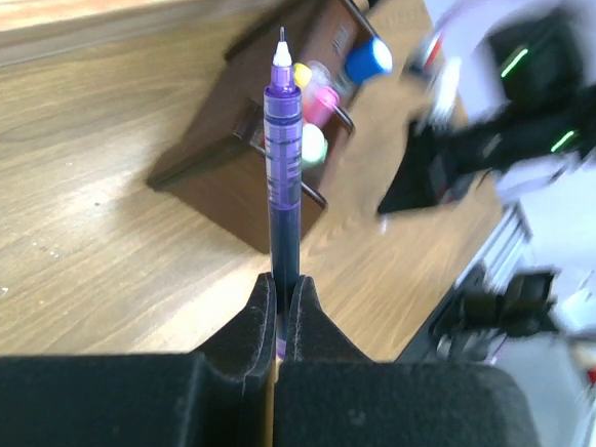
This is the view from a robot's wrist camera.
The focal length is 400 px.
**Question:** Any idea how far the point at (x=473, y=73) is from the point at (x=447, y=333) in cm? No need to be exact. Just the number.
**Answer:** 47

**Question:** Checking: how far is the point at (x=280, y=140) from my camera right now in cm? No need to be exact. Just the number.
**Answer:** 10

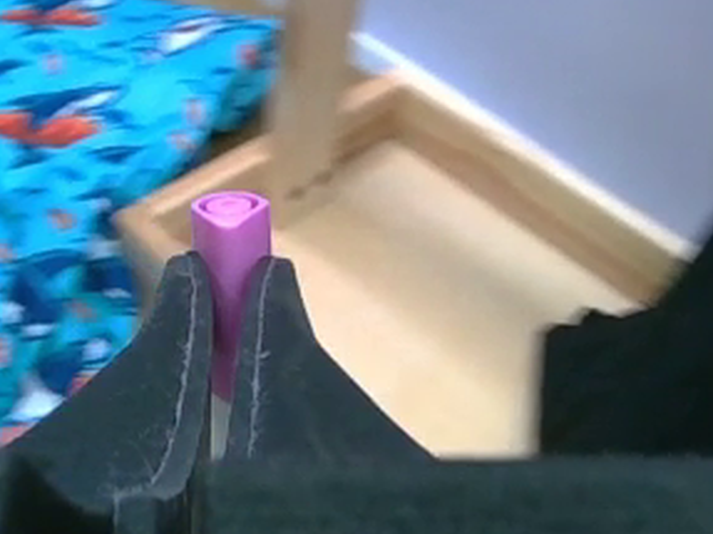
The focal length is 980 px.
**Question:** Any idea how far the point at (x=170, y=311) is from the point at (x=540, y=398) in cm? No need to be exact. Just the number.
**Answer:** 42

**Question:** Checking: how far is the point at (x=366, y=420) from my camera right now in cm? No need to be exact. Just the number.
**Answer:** 9

